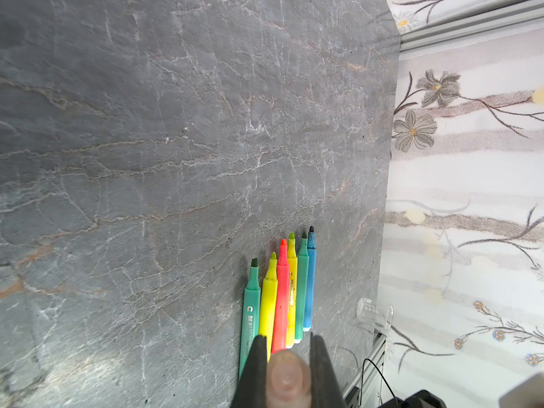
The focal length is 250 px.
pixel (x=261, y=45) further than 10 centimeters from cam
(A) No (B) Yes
B

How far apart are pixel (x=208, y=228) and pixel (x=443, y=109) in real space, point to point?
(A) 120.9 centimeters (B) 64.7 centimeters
B

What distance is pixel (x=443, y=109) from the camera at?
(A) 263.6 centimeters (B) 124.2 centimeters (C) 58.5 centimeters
C

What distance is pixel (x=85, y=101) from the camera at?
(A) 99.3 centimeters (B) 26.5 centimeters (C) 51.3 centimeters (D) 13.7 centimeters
D

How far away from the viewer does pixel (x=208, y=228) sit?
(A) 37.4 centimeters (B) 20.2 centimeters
B

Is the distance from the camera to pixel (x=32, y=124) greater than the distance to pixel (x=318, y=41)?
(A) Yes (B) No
B

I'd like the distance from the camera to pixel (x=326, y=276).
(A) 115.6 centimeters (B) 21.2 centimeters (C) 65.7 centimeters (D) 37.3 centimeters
D

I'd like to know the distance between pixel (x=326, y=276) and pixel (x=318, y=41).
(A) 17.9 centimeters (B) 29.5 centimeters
B

